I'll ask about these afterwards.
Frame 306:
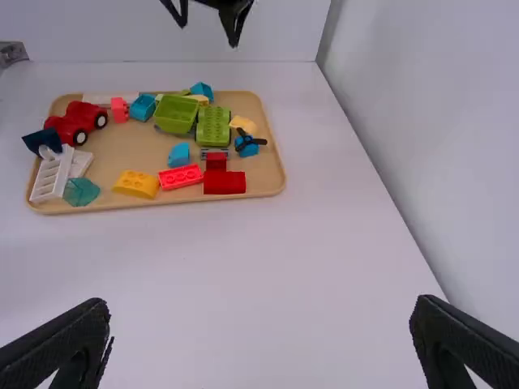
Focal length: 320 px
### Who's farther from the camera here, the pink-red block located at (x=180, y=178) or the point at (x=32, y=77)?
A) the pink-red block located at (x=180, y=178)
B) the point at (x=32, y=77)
B

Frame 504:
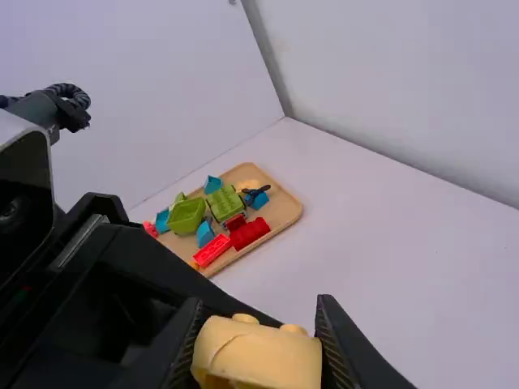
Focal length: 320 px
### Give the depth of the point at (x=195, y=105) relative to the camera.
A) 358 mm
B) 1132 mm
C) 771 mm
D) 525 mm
C

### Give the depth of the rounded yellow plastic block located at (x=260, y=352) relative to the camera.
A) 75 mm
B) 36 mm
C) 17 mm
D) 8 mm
A

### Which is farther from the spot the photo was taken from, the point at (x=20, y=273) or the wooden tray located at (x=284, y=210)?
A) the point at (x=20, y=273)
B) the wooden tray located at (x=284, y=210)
B

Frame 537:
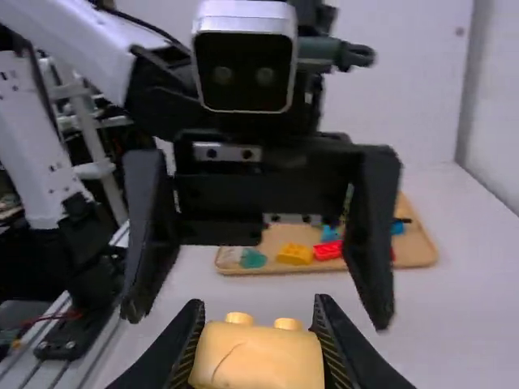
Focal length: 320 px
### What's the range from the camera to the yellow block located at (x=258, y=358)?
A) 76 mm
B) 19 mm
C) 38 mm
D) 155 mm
A

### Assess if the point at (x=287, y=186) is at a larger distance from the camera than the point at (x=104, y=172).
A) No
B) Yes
A

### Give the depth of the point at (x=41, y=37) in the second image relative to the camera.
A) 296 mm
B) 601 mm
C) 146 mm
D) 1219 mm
B

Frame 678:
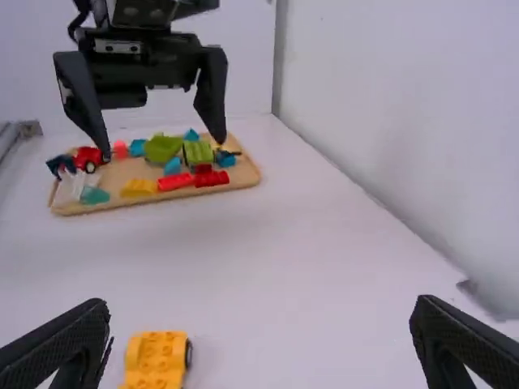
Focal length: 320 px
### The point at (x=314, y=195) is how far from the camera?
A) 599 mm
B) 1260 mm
A

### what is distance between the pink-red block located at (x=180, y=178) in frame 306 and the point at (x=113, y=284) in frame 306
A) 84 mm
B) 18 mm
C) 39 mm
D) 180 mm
D

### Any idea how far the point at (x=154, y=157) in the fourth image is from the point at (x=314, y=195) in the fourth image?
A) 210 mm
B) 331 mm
B

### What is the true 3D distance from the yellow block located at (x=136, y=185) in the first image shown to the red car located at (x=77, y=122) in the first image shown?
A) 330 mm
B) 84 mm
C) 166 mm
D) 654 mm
C

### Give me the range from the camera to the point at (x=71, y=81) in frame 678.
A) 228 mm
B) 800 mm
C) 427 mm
A

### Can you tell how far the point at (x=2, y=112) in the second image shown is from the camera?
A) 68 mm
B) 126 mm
A

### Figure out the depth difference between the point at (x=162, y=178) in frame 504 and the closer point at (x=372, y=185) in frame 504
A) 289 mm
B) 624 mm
A

